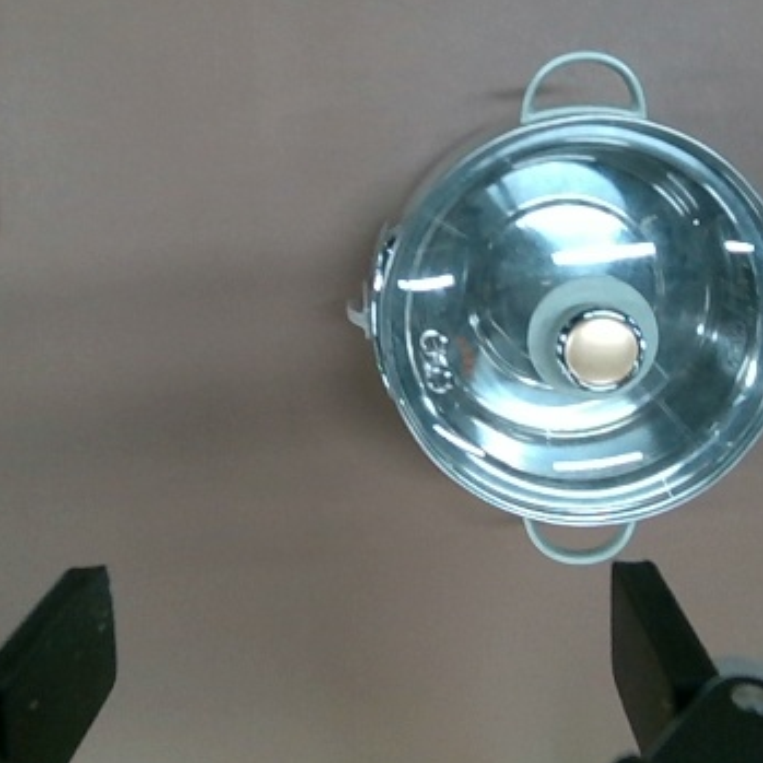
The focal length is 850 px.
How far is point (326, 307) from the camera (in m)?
0.629
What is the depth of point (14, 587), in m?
0.674
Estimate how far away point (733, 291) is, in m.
0.520
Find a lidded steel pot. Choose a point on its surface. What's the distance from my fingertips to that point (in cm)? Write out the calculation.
Where the fingertips would meet: at (362, 578), depth ≈ 16.4 cm
Lidded steel pot: at (589, 344), depth ≈ 43.6 cm
Ahead = object depth - fingertip depth = 43.6 - 16.4 = 27.2 cm
Right of the fingertips ≈ 9.9 cm
Down from the fingertips ≈ -2.2 cm
Straight-line distance = √(ahead² + right² + down²) = √(27.2² + 9.9² + (-2.2)²) = 29.0 cm
